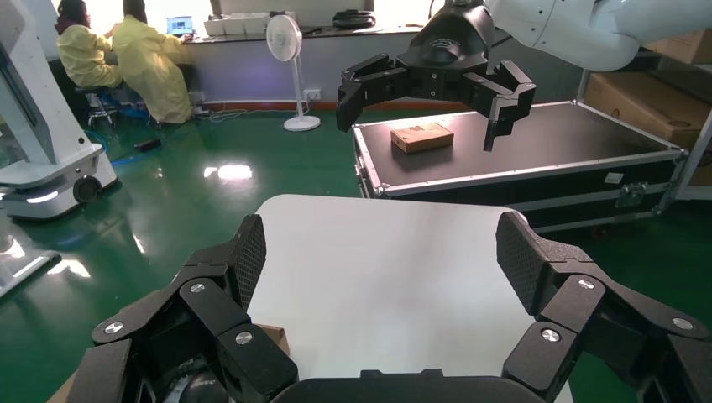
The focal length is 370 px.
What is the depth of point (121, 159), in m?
3.016
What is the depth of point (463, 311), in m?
0.568
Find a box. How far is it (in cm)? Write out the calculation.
Pixel: (421, 138)
Edges: (393, 143), (451, 132)
Size in the image = sqrt((451 - 393)^2 + (143 - 132)^2) = 59 px
Actual size ≈ 27.8 cm
Distance = focal length * actual size / size in the image = 370 * 27.8 / 59 = 174.3 cm
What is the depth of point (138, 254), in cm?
197.6
